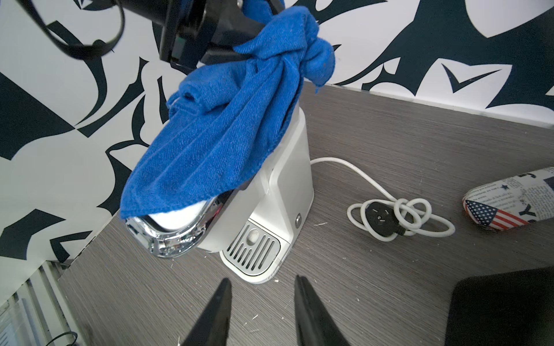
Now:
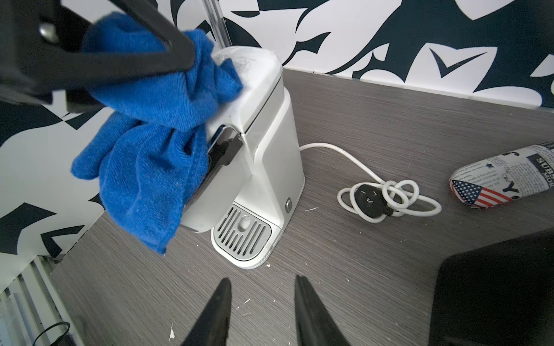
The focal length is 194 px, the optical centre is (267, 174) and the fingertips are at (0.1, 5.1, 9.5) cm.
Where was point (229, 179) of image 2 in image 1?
[244, 201]
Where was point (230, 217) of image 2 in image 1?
[239, 232]
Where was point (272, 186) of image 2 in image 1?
[284, 202]
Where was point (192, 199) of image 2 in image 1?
[210, 226]
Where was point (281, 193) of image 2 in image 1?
[291, 210]
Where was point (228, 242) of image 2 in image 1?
[236, 255]
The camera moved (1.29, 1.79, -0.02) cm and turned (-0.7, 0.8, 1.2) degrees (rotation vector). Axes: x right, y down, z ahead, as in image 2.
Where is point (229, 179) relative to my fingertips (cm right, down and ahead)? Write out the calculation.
In image 1: (244, 201)
Lens distortion: small
Without the rotation = (244, 201) rotated by (0.7, -0.8, -1.2) degrees = (242, 199)
Disparity in y = 199 - 179 = 20 px
Pixels from centre = 199 - 174 = 25 px
Depth = (focal length * move down - pixels from centre * move ahead) / disparity = (194 * 1.79 - 25 * (-0.02)) / 20 = (347.26 - (-0.5)) / 20 = 347.76 / 20 = 17.4 cm
Right of the camera = (x - centre x) * depth / focal length = (229 - 267) * 17.4 / 194 = -3.4 cm
Down from the camera = (y - centre y) * depth / focal length = (179 - 174) * 17.4 / 194 = 0.4 cm
Offset = (right, down, depth) - fingertips = (-3.4, 0.4, 17.4) - (0.1, 5.1, 9.5) = (-3.5, -4.7, 7.9) cm
Between the fingers? no
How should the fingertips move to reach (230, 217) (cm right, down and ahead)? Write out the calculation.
In image 1: (239, 232)
Lens distortion: small, but non-square pixels can throw off triangulation
Estimated depth ≈ 35.0 cm
Right of the camera ≈ -6.5 cm
Down from the camera ≈ 7.2 cm
Offset = (right, down, depth) - fingertips = (-6.5, 7.2, 35.0) - (0.1, 5.1, 9.5) = (-6.6, 2.1, 25.5) cm
Between the fingers? no
